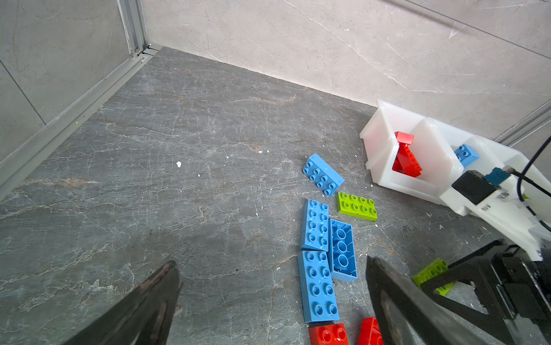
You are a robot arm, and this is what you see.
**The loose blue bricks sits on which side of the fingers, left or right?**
right

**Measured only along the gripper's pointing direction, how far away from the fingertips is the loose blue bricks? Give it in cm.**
13.2 cm

